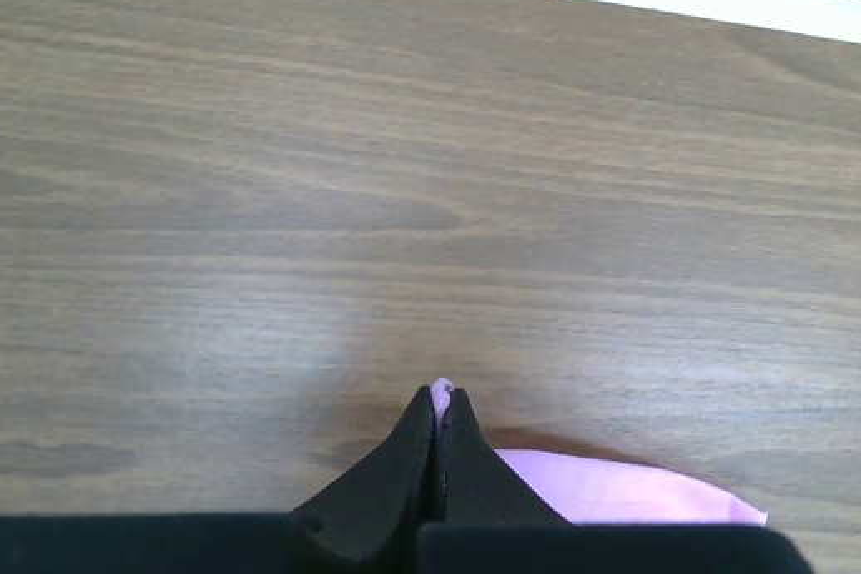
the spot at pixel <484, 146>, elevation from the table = 0.0 centimeters
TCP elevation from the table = 4.3 centimeters
